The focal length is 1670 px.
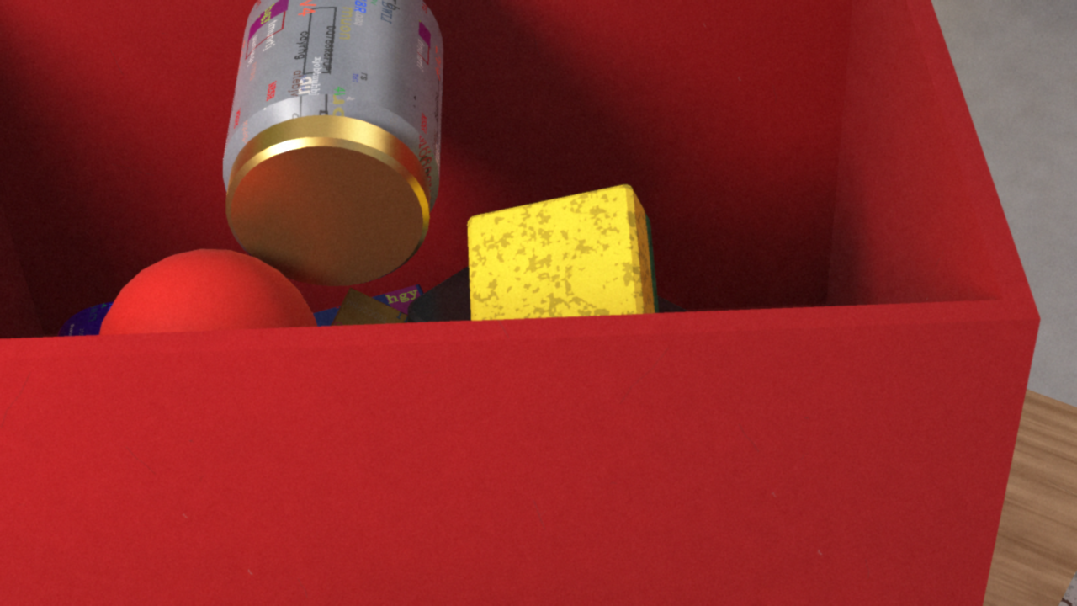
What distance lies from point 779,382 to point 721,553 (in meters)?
0.072

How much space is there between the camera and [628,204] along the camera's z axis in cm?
55.2

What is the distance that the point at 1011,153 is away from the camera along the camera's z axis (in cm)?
241.4

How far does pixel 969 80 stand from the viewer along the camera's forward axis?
8.389 feet

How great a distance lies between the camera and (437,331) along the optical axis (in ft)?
1.462

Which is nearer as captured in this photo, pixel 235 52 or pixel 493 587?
pixel 493 587

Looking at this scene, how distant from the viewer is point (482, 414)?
18.12 inches

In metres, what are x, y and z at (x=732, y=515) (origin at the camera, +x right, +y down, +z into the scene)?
(0.057, 0.062, 0.488)

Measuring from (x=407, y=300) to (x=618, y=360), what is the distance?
0.955 ft

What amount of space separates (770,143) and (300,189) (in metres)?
0.242

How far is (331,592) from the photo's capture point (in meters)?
0.511

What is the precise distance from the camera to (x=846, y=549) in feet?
1.636

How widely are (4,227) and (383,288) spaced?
16.8 cm

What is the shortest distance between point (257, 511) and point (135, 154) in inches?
10.75

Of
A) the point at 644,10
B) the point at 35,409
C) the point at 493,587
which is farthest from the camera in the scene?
the point at 644,10

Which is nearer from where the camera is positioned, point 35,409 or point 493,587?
point 35,409

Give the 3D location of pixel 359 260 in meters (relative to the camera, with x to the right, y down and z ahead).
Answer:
(-0.061, -0.014, 0.570)

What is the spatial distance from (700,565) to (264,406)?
0.463 feet

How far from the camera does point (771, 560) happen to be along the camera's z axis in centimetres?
50.2

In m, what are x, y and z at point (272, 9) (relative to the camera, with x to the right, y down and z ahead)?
(-0.094, -0.103, 0.588)

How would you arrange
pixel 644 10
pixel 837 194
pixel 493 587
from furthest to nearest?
pixel 837 194
pixel 644 10
pixel 493 587

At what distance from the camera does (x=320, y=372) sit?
0.449m
